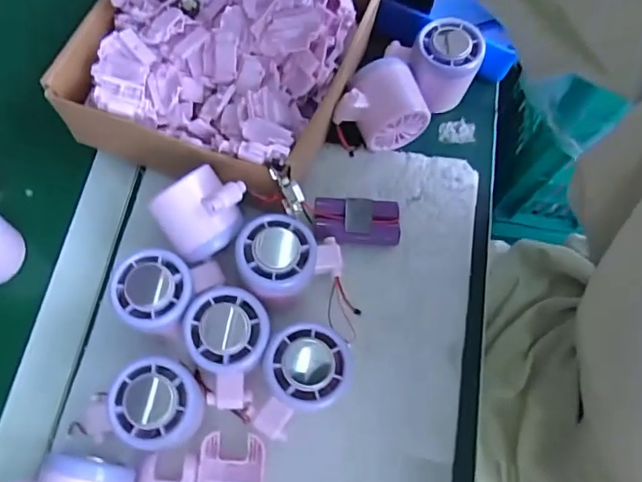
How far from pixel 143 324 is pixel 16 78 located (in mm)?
580

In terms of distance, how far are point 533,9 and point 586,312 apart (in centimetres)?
18.7

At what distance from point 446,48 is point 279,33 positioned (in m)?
0.155

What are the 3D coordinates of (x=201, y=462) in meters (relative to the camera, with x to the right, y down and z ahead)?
(-0.080, 0.148, 0.311)

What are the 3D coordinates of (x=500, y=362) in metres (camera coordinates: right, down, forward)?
(0.161, 0.113, 0.465)

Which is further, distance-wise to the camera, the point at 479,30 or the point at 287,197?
the point at 479,30

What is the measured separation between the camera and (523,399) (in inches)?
17.93

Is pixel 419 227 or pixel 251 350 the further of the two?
pixel 419 227

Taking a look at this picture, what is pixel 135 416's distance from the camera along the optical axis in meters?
0.280

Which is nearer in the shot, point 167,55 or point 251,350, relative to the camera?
point 251,350

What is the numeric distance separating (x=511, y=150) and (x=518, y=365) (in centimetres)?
38.6

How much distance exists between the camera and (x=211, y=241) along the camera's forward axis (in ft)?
1.112

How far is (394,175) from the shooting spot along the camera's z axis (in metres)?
0.424

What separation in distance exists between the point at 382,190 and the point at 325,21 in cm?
13.9

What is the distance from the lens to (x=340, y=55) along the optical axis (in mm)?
384

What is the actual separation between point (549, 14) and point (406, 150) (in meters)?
0.170

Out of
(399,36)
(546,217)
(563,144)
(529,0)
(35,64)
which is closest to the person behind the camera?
(529,0)

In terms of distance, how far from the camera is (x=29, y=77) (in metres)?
0.687

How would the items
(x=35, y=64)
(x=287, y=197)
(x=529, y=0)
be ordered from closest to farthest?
1. (x=529, y=0)
2. (x=287, y=197)
3. (x=35, y=64)

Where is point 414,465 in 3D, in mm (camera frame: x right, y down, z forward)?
(62, 154, 334)

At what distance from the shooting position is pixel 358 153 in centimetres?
42.5

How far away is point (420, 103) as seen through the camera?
396mm

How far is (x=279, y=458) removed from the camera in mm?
325
